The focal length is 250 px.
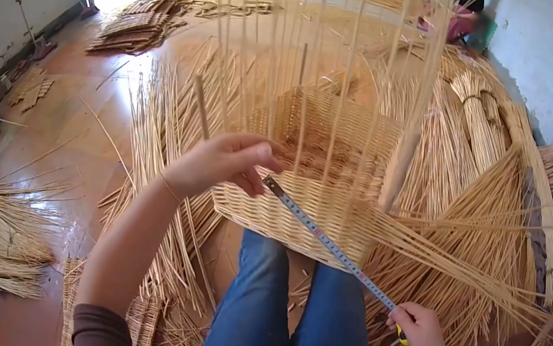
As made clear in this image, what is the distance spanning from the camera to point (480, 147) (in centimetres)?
124.7

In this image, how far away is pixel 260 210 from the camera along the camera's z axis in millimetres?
575

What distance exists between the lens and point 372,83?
5.006ft

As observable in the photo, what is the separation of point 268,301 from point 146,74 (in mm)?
1589

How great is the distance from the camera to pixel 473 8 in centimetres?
207.3

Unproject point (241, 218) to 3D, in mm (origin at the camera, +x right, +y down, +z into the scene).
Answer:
(-90, 118, 636)

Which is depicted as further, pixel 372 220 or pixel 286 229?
pixel 286 229

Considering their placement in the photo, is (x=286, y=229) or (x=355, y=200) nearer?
(x=355, y=200)

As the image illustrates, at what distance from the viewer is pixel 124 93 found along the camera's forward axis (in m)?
1.339

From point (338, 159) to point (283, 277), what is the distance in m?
0.477

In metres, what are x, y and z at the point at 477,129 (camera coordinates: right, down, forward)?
(1.404, -0.283, 1.317)

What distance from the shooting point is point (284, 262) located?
0.565 meters

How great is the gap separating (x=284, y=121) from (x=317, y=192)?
528 millimetres

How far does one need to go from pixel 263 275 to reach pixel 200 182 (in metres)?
0.318

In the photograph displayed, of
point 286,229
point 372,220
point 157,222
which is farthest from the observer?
point 286,229

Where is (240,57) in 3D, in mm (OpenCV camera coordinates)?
(-261, -798, 1607)

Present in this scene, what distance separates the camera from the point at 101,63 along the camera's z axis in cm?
148.1

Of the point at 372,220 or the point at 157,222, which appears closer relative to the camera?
the point at 157,222

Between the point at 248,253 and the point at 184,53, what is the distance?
157.5 centimetres

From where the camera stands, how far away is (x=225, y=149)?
0.294 m

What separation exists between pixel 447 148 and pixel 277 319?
51.52 inches

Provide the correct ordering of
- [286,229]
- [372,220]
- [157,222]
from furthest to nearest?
1. [286,229]
2. [372,220]
3. [157,222]

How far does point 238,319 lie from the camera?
43.8 centimetres
